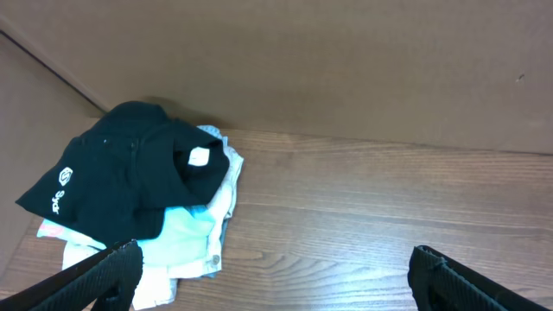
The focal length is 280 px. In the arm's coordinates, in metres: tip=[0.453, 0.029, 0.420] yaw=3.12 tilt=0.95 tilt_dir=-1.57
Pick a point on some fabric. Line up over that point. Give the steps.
Fabric: pixel (133, 168)
Where the gripper would land: (284, 297)
Error right in the image ≈ -0.200 m
Error up in the image ≈ 0.147 m
Image right, in the arm's axes = (cos(yaw), sin(yaw)) = (cos(3.12), sin(3.12)) = (-1.000, 0.022)
Image up, in the arm's axes = (-sin(yaw), cos(yaw)) = (-0.022, -1.000)
Move = error right × image right + error up × image up = -0.200 × (-1.000, 0.022) + 0.147 × (-0.022, -1.000) = (0.197, -0.151) m
Target = tip + move = (0.453, 0.029) + (0.197, -0.151) = (0.650, -0.122) m
Distance to move = √(0.197² + (-0.151)²) = 0.248 m
Lined up before moving (within 0.02 m)? 0.248 ≥ 0.02, so no
